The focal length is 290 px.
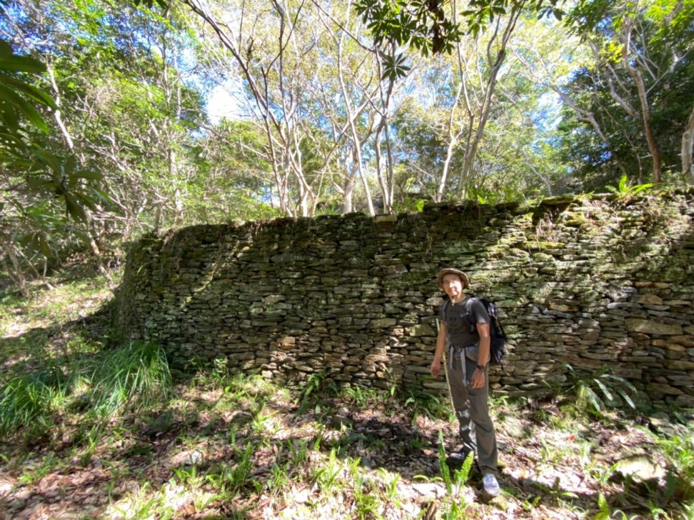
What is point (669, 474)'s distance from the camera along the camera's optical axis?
2.17 meters

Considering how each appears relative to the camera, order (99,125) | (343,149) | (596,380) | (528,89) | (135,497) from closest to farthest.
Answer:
(135,497) < (596,380) < (99,125) < (343,149) < (528,89)

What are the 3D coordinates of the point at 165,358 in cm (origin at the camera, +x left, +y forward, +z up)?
(244, 384, -133)

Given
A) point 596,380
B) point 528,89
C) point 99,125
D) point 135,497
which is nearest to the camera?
point 135,497

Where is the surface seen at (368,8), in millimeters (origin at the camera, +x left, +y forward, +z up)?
(-185, 2479, 2187)

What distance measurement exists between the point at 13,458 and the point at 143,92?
663 cm

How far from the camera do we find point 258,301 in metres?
3.81

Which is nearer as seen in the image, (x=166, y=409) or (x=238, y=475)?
(x=238, y=475)

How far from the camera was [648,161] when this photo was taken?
24.2 feet

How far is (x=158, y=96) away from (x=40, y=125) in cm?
701

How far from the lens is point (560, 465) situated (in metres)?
2.53

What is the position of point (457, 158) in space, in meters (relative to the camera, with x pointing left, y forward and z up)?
(-4.48, 11.54, 4.12)

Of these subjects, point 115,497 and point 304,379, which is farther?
point 304,379

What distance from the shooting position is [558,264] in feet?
10.3

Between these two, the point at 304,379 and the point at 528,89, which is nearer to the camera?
the point at 304,379

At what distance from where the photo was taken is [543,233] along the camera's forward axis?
3195mm

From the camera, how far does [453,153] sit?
1120 centimetres

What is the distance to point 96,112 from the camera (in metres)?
6.20

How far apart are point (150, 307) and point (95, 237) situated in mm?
2735

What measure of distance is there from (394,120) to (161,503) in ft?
33.7

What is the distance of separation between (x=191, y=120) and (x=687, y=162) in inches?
396

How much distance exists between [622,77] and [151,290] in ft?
40.4

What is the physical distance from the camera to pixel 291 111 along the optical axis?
5.62 m
